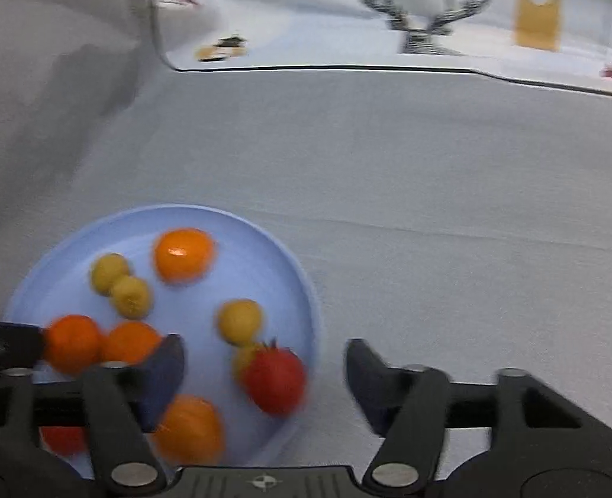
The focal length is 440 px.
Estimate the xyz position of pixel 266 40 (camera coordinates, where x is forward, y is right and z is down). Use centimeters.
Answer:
(50.4, -4.5, -25.6)

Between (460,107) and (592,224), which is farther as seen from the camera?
(460,107)

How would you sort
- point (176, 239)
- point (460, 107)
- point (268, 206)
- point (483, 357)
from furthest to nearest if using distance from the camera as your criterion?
point (460, 107)
point (268, 206)
point (176, 239)
point (483, 357)

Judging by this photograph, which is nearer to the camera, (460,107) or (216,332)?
(216,332)

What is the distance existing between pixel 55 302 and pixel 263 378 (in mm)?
156

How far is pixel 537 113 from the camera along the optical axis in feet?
1.264

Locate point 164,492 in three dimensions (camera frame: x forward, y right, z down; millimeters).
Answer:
(53, -19, 34)

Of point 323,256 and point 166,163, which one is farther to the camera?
point 166,163

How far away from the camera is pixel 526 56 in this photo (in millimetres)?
454

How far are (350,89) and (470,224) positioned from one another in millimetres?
193

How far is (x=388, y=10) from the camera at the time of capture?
1.615 ft

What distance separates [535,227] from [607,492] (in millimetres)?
297

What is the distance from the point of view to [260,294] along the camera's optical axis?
268mm

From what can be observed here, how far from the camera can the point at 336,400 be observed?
0.238 meters

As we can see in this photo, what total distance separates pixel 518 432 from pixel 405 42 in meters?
0.500

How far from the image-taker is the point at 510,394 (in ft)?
0.269

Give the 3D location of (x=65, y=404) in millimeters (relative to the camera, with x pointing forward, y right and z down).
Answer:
(78, -49, 33)

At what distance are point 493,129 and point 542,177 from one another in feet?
0.222

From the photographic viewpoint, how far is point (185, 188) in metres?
0.344

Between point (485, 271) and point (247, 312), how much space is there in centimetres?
16.2

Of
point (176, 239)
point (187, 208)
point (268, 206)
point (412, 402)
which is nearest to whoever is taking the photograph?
point (412, 402)

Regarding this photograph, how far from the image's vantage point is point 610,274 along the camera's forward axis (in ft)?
0.909

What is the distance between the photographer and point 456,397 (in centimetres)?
8.6
